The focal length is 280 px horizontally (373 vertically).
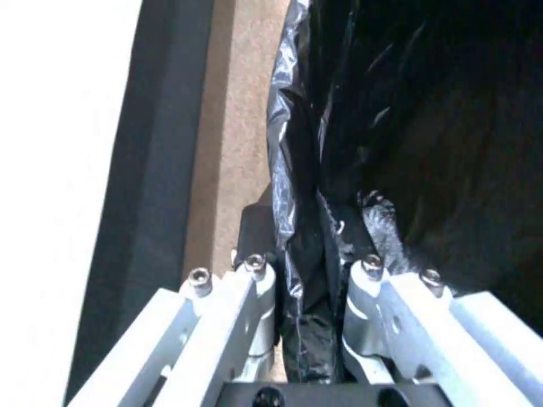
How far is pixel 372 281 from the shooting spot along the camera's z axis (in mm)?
91

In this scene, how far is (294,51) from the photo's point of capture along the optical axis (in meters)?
0.12

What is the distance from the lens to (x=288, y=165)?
0.369 ft

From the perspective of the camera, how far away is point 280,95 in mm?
119
